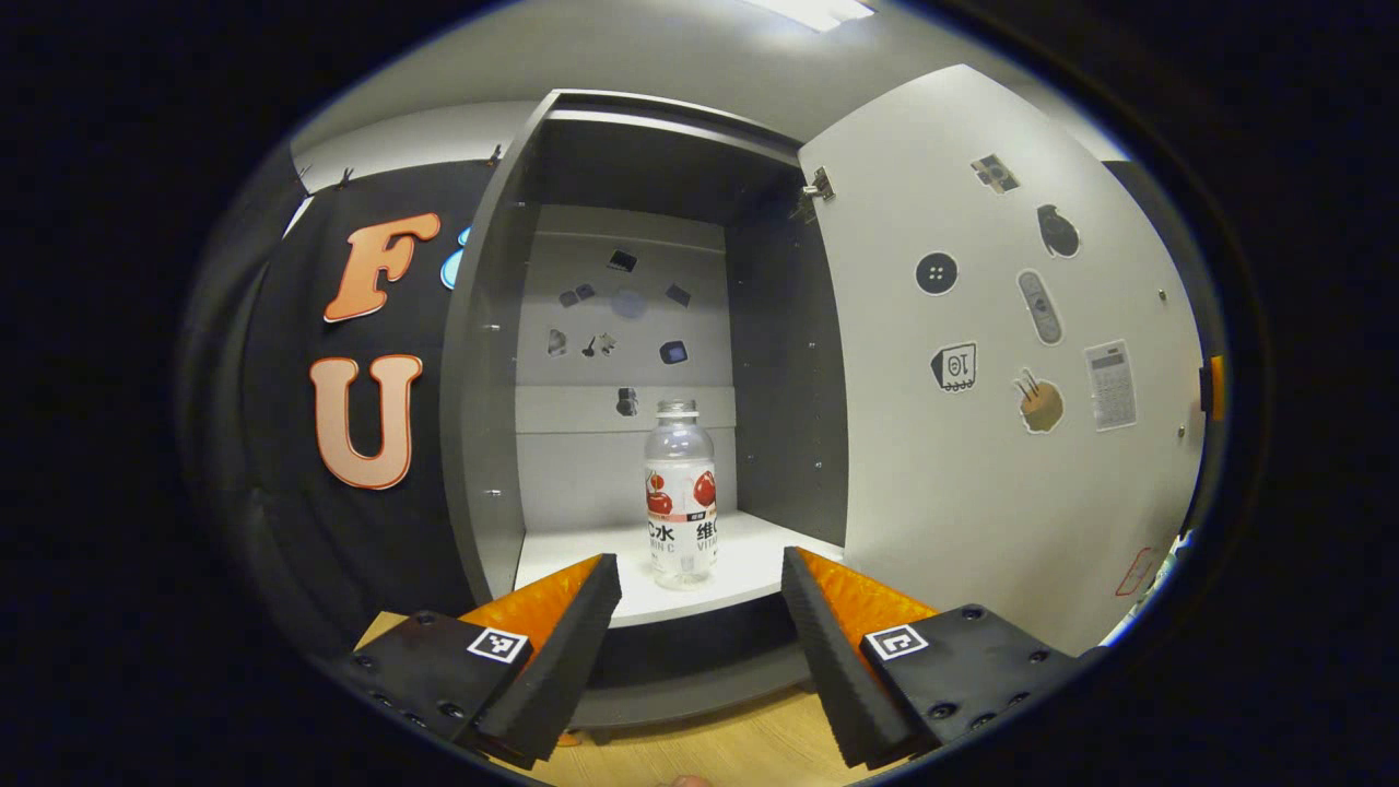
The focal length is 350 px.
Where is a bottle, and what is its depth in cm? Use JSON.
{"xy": [682, 501], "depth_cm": 27.7}
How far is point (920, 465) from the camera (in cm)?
25.5
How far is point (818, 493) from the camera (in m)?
0.396
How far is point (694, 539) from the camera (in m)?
0.279
